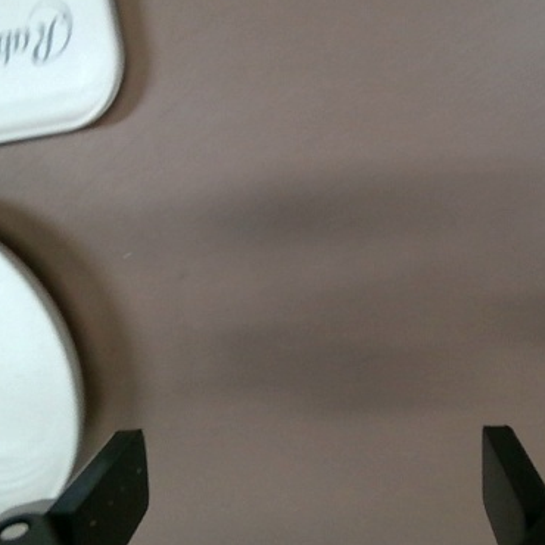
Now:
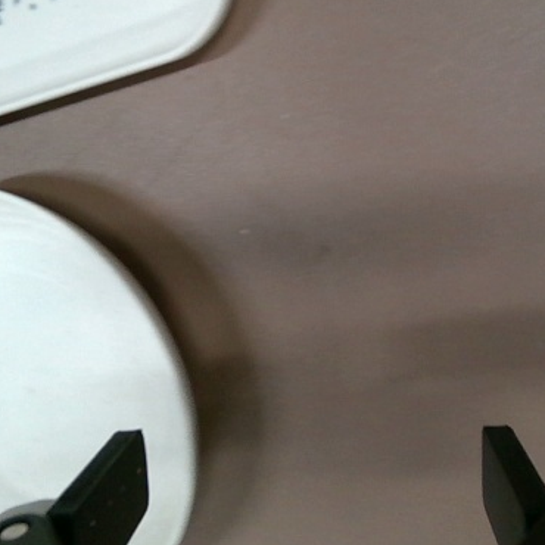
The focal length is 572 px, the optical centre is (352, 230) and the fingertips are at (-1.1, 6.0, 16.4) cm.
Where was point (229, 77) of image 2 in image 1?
[119, 140]
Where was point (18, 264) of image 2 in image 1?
out of view
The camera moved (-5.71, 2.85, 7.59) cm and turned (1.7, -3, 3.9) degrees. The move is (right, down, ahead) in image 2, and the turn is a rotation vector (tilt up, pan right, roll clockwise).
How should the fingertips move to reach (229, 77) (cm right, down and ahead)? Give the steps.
Match in image 1: (119, 140)
Lens distortion: small
Without the rotation = (119, 140) rotated by (-1.7, 3, -3.9) degrees = (149, 174)
Parallax in y = 174 − 77 = 97 px
Pixels from centre = 174 − 230 = -56 px
Depth = (focal length × move down − pixels from centre × move ahead) ÷ parallax = (572 × 2.85 − (-56) × 7.59) ÷ 97 = (1630.2 − (-425.04)) ÷ 97 = 2055.24 ÷ 97 = 21.2 cm
Right of the camera = (x − centre x) × depth ÷ focal length = (229 − 352) × 21.2 ÷ 572 = -4.6 cm
Down from the camera = (y − centre y) × depth ÷ focal length = (77 − 230) × 21.2 ÷ 572 = -5.7 cm
From the fingertips = (right, down, depth) − fingertips = (-4.6, -5.7, 21.2) − (-1.1, 6.0, 16.4) = (-3.5, -11.7, 4.8) cm
Is that point where the fingertips would close? no
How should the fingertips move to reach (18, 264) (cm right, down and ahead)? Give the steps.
Match in image 1: out of view, so can't triangulate
Estimated depth ≈ 24.8 cm
Right of the camera ≈ -14.7 cm
Down from the camera ≈ 1.5 cm
From the fingertips = (right, down, depth) − fingertips = (-14.7, 1.5, 24.8) − (-1.1, 6.0, 16.4) = (-13.6, -4.5, 8.4) cm
Is that point where the fingertips would close? no
